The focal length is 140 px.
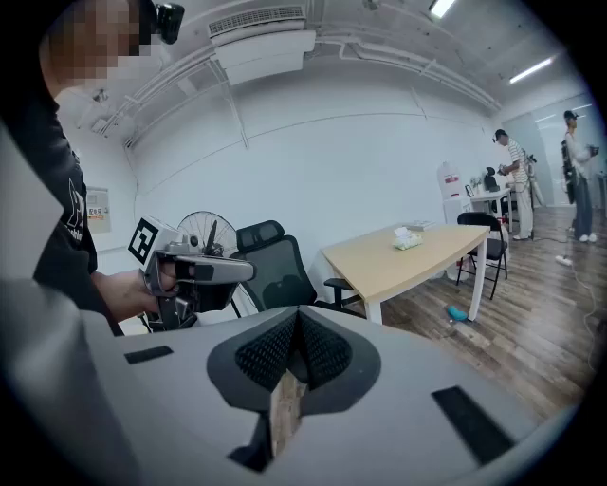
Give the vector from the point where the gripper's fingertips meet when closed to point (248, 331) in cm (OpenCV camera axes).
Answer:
(-2.3, 0.0, -3.6)

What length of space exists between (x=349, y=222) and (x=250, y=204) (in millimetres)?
1077

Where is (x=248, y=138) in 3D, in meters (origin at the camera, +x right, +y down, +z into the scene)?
(-0.594, -1.134, 1.378)

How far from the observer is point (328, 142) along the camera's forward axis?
4.655ft

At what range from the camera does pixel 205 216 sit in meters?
1.10

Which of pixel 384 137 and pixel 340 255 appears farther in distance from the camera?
pixel 384 137

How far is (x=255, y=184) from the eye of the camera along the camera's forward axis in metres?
1.44

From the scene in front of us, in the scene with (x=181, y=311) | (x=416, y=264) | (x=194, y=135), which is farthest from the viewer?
(x=194, y=135)

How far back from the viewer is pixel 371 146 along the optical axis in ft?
4.72

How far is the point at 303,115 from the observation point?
137.3 centimetres

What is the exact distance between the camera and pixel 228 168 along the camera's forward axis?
140.3cm

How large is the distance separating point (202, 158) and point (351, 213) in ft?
6.07

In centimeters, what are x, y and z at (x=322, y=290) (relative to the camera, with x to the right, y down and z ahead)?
(24.5, 60.2, 157.6)

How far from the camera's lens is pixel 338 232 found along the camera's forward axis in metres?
1.52

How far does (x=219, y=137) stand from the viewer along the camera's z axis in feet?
4.44

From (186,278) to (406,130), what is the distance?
255.0 centimetres

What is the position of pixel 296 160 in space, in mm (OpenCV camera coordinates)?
(-54, -830, 1427)

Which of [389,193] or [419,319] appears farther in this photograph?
[389,193]

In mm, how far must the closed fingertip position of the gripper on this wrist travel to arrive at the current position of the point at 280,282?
944

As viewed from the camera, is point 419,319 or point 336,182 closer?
point 419,319

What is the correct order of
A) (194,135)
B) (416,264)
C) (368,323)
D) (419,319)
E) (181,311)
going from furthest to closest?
1. (194,135)
2. (419,319)
3. (416,264)
4. (181,311)
5. (368,323)

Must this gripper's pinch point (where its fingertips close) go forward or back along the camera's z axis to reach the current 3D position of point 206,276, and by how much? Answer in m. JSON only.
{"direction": "forward", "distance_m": 0.049}

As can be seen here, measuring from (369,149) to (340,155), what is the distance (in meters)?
0.39

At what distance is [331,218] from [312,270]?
594 mm

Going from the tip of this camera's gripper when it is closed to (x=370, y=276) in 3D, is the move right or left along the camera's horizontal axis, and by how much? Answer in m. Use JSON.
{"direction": "right", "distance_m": 0.328}

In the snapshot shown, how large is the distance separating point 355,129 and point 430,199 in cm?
135.7

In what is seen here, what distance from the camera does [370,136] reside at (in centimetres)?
142.5
